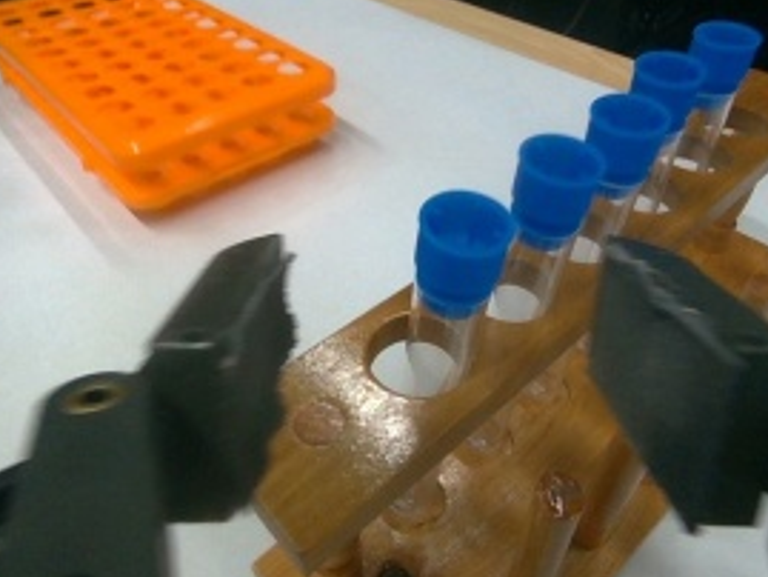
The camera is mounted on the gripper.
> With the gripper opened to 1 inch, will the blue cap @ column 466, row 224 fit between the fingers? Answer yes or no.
yes
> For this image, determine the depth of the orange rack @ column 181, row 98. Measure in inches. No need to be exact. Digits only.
12
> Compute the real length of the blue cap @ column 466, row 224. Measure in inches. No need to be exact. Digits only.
1
